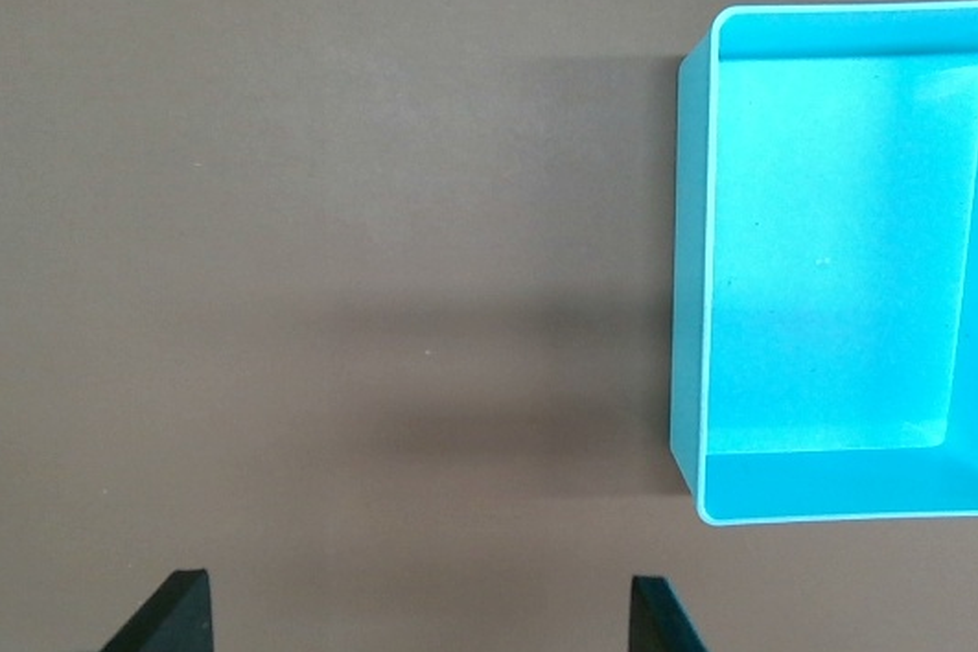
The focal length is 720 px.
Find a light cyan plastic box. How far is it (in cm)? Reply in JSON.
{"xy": [868, 220], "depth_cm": 52.7}
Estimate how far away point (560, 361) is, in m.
0.547
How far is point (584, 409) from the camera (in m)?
0.555
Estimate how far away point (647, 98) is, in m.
0.511
